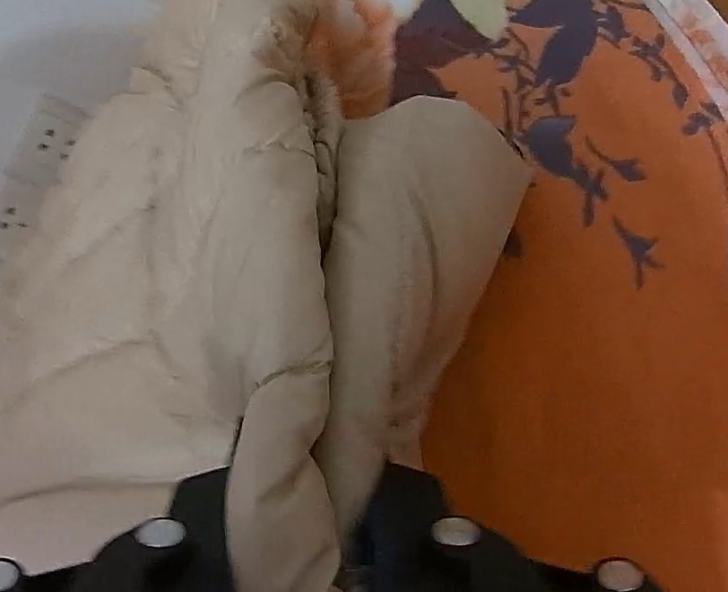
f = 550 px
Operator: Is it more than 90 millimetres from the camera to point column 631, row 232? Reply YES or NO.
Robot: YES
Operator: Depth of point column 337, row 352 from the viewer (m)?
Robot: Around 0.103 metres
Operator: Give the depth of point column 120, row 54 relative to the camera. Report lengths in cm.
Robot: Around 50.7 centimetres
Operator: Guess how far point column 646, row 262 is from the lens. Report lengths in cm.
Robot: Around 13.5 centimetres
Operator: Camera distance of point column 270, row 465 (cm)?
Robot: Around 8.5 centimetres
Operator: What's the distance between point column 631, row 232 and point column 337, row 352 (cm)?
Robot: Around 9.2 centimetres
